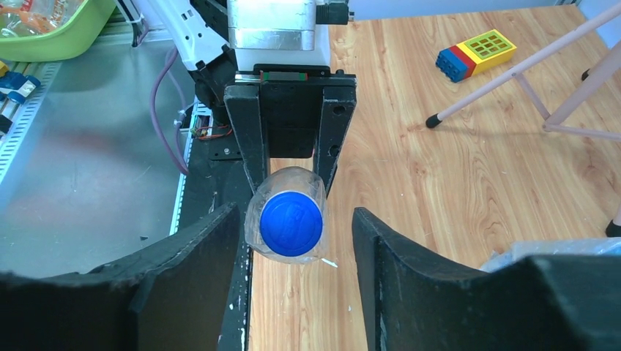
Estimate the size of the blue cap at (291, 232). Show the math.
Real size ≈ 2.9 cm
Edge pixels: (291, 191), (291, 256)
Size in the image = 256 - 191 = 65 px
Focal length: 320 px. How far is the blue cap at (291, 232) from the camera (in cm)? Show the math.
Depth = focal length · real size / size in the image = 320 · 2.9 / 65 = 14.3 cm
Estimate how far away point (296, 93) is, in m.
0.203
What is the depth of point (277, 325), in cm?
42.2
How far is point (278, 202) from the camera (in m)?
0.147
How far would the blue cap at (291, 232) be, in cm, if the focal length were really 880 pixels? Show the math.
Depth = focal length · real size / size in the image = 880 · 2.9 / 65 = 39.3 cm
